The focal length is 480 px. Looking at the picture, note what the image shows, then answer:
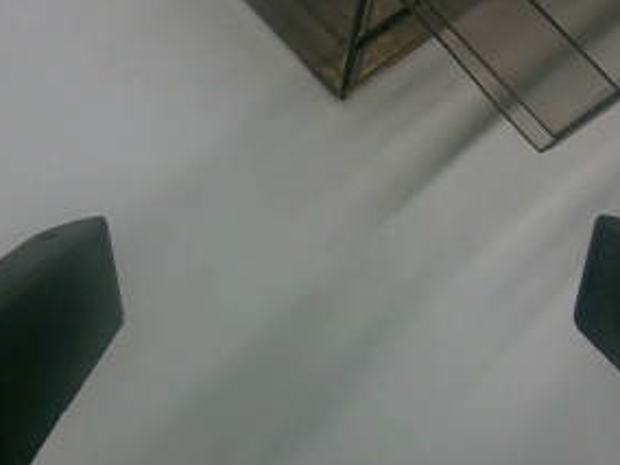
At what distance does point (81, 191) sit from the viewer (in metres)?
0.197

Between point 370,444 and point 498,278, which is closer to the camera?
point 370,444

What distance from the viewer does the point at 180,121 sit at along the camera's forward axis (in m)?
0.210

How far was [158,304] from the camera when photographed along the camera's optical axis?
185mm

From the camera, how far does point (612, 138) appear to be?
22.1cm

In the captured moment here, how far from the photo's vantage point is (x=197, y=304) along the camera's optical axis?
186 millimetres

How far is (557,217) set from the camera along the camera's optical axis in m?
0.207

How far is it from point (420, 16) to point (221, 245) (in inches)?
4.38

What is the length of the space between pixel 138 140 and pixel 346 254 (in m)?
0.102

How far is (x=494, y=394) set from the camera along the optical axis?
0.600 ft

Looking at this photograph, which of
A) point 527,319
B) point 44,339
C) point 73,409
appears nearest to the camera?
point 44,339

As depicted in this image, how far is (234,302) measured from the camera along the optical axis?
0.188 meters

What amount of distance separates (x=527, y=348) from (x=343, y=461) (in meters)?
0.086

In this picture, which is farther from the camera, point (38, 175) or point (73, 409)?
point (38, 175)

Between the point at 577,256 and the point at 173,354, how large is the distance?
17.3 cm

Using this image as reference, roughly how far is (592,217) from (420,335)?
9.7 cm

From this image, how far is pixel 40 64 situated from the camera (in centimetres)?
21.4

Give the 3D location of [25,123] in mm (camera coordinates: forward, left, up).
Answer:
(205, 122, 47)

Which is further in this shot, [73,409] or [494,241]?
[494,241]

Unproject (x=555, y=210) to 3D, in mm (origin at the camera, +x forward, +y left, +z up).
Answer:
(208, -109, 10)

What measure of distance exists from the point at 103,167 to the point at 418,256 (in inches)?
5.41

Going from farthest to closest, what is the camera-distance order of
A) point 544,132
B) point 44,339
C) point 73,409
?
point 73,409 → point 544,132 → point 44,339

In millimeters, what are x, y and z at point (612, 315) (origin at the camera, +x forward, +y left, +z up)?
(86, -56, -15)
